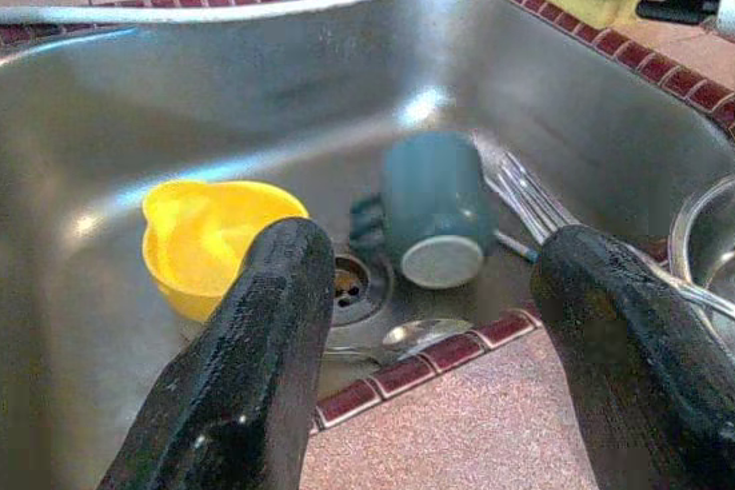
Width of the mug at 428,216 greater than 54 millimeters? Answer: Yes
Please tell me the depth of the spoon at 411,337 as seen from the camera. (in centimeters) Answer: 35.9
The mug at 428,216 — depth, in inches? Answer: 14.5
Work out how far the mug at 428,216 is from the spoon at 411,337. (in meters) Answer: 0.082
